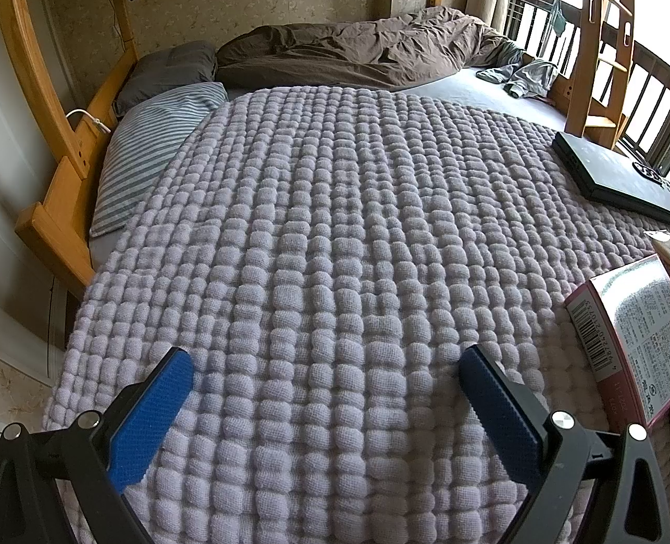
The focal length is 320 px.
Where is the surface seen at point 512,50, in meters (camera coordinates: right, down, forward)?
(0.993, -1.206, 1.244)

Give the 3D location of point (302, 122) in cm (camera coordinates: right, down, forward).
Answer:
(-2.1, -10.2, 20.2)

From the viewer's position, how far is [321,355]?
0.113 m

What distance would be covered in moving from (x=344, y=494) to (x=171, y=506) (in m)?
0.060

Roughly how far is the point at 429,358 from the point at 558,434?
6.0 cm

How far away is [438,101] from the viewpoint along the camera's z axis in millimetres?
231

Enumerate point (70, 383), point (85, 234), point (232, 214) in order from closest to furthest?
1. point (70, 383)
2. point (232, 214)
3. point (85, 234)

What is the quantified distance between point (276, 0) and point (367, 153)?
2070 mm

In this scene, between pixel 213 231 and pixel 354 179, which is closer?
pixel 213 231

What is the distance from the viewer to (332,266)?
0.444 feet

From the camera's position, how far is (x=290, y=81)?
1.030 m

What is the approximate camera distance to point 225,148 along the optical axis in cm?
18.4

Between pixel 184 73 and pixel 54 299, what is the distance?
1.064m

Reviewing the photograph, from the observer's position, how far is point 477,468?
8.9 centimetres

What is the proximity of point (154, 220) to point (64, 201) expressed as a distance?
638 millimetres

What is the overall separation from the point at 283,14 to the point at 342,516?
7.441 ft

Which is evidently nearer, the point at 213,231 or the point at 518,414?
the point at 518,414

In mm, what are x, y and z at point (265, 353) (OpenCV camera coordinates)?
(-25, 30, 113)

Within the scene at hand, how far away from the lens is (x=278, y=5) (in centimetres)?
146.6

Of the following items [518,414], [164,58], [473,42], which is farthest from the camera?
[473,42]

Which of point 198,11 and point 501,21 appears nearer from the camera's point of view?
point 198,11

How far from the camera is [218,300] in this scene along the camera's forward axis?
0.407ft

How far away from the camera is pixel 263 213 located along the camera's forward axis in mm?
151
